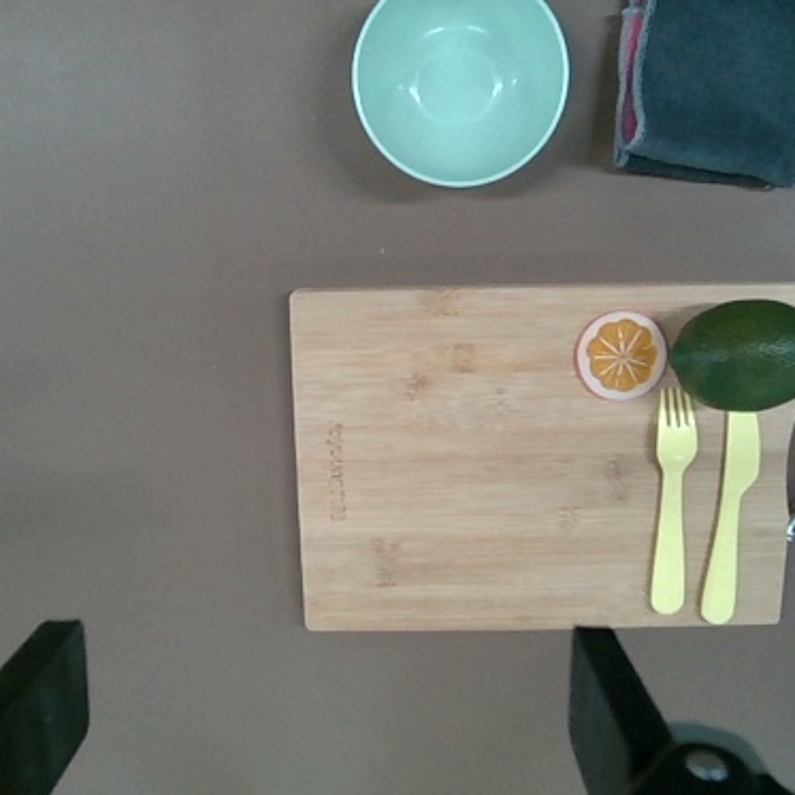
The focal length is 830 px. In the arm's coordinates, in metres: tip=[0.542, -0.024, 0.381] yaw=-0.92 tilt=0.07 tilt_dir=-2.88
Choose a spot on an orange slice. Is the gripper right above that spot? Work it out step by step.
Orange slice: pixel (621, 352)
Spot straight below the gripper: (384, 334)
Gap right in the picture ≈ 0.150 m
Gap up in the picture ≈ -0.012 m
Picture right, in the arm's axes = (cos(yaw), sin(yaw)) = (cos(-0.92), sin(-0.92)) = (0.606, -0.796)
Picture up, in the arm's axes = (-sin(yaw), cos(yaw)) = (0.796, 0.606)
Move = gap right × picture right + gap up × picture up = 0.150 × (0.606, -0.796) + (-0.012) × (0.796, 0.606) = (0.081, -0.127) m
Goal = tip + move = (0.542, -0.024) + (0.081, -0.127) = (0.623, -0.151) m
Length of the move = √(0.081² + (-0.127)²) = 0.151 m
Lined up (within 0.02 m)? 0.151 ≥ 0.02, so no
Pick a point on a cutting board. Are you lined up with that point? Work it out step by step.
Cutting board: pixel (478, 493)
Spot straight below the gripper: (384, 334)
Gap right in the picture ≈ 0.061 m
Gap up in the picture ≈ -0.108 m
Picture right, in the arm's axes = (cos(yaw), sin(yaw)) = (cos(-0.92), sin(-0.92)) = (0.606, -0.796)
Picture up, in the arm's axes = (-sin(yaw), cos(yaw)) = (0.796, 0.606)
Move = gap right × picture right + gap up × picture up = 0.061 × (0.606, -0.796) + (-0.108) × (0.796, 0.606) = (-0.049, -0.114) m
Goal = tip + move = (0.542, -0.024) + (-0.049, -0.114) = (0.493, -0.138) m
Length of the move = √((-0.049)² + (-0.114)²) = 0.124 m
Lined up (within 0.02 m)? 0.124 ≥ 0.02, so no
